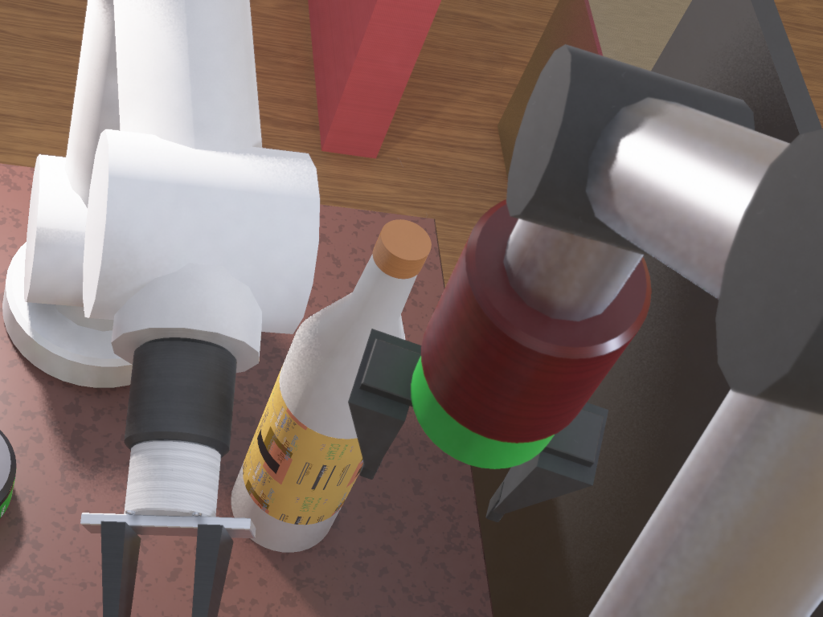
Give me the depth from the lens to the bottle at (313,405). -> around 35.2 inches
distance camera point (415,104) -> around 95.3 inches
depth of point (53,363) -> around 40.9 inches
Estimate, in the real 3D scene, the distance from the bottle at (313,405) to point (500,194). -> around 58.6 inches
